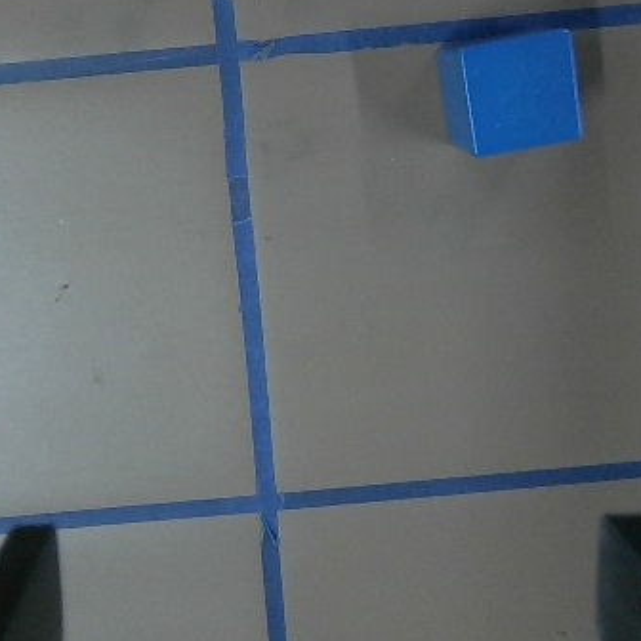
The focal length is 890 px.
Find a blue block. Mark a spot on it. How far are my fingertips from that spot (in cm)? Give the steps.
Where the fingertips would meet: pixel (322, 538), depth ≈ 16.0 cm
Blue block: pixel (510, 90), depth ≈ 38.8 cm
Forward = object depth - fingertip depth = 38.8 - 16.0 = 22.8 cm
Right of the fingertips ≈ 9.9 cm
Down from the fingertips ≈ -11.4 cm
Distance = sqrt(forward^2 + right^2 + down^2) = sqrt(22.8^2 + 9.9^2 + (-11.4)^2) = 27.3 cm
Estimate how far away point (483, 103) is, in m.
0.39
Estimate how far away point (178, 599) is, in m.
0.49
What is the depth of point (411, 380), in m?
0.47
